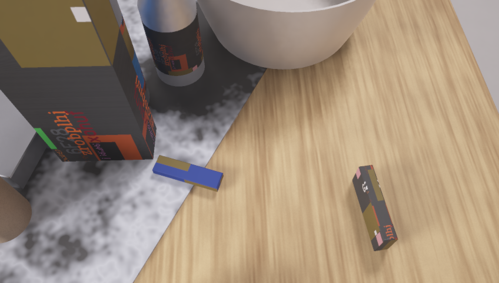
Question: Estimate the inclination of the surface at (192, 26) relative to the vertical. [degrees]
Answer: 0

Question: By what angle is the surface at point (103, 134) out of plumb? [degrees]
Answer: 0

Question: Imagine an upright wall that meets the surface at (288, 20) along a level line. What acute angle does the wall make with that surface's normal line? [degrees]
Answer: 84

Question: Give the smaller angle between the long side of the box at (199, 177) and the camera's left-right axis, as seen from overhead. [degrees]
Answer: 17

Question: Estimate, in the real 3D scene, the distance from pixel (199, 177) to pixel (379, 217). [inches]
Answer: 5.4

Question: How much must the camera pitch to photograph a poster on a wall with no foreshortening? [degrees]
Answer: 60

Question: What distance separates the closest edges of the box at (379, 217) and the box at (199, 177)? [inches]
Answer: 4.1

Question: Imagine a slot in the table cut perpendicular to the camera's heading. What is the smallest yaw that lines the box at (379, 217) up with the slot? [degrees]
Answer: 81

